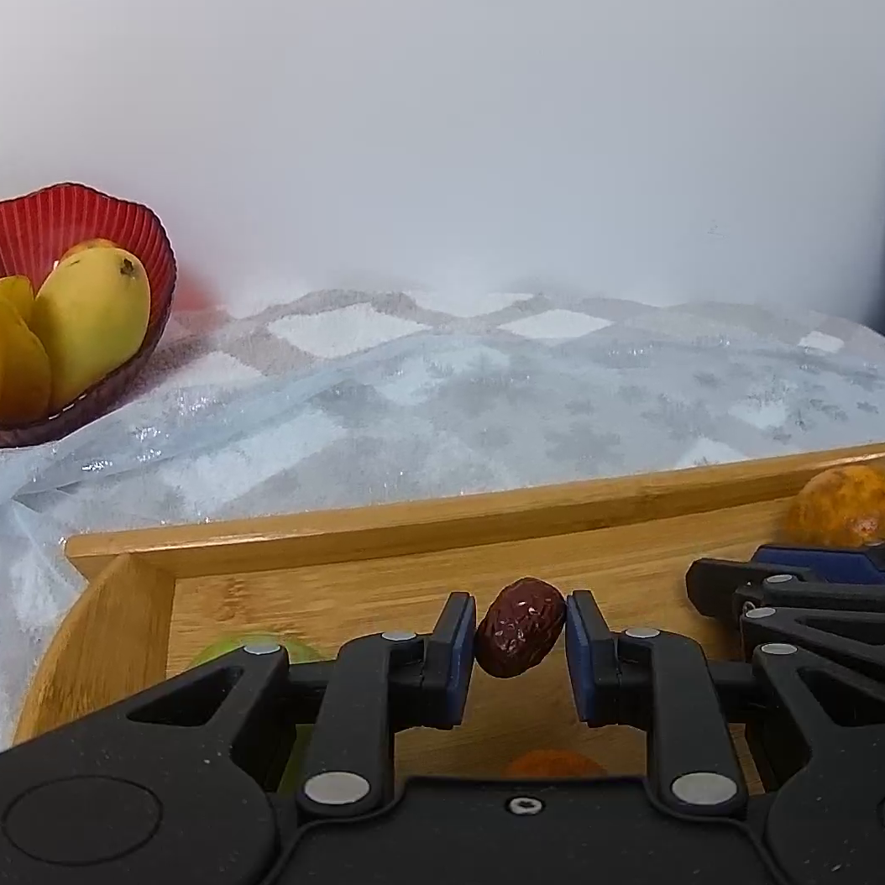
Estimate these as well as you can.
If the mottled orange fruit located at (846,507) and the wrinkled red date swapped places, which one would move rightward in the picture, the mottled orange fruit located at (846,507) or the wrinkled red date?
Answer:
The wrinkled red date
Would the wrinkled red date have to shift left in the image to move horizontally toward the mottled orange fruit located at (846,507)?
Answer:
No
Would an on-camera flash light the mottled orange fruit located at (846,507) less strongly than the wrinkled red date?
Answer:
Yes
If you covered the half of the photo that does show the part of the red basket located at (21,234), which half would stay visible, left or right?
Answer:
Right
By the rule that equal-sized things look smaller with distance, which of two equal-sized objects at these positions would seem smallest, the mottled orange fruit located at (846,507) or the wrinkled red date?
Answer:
The mottled orange fruit
